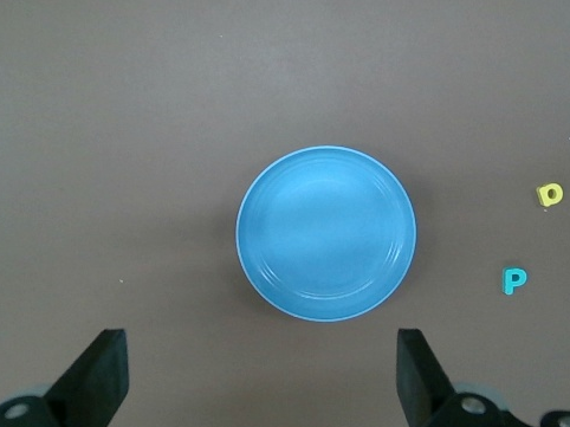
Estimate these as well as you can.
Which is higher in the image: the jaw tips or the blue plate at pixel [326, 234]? The blue plate at pixel [326, 234]
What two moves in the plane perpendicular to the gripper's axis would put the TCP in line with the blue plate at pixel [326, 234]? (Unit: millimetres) Right by 49 millimeters, down by 47 millimeters
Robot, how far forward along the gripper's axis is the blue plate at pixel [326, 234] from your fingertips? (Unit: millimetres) About 353 millimeters
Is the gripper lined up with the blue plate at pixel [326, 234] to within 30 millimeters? No
